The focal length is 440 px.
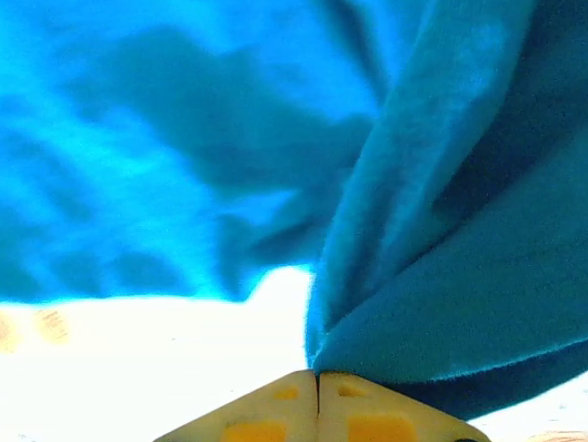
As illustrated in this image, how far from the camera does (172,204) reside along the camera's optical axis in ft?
0.530

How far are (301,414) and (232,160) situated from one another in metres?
0.095

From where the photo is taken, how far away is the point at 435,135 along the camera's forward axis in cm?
10.8

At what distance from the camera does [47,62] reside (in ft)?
0.530

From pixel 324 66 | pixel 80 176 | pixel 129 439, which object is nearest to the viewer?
pixel 324 66

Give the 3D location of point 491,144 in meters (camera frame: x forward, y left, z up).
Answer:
(0.117, -0.054, 0.021)

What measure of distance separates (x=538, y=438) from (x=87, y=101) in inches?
7.78

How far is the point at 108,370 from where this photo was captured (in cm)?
20.2

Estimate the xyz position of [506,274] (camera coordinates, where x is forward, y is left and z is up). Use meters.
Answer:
(0.107, -0.054, -0.014)

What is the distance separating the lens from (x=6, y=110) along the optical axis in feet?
0.571

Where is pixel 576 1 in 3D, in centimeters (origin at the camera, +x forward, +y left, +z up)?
(10.4, -7.0, 5.4)

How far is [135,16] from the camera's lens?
14.6cm

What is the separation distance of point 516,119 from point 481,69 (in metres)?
0.020

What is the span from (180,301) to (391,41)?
12.4 cm

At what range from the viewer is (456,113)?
4.19 inches

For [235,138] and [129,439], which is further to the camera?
[129,439]

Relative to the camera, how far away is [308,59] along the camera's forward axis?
13.2 centimetres

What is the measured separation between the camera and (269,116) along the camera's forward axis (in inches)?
5.50

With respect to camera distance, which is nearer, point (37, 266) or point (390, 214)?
point (390, 214)

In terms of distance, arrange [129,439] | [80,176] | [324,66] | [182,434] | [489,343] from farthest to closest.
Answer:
[129,439] → [80,176] → [324,66] → [489,343] → [182,434]

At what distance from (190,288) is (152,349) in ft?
0.135

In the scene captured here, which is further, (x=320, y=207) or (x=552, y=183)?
(x=320, y=207)

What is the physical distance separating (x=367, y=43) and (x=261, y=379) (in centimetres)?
12.9
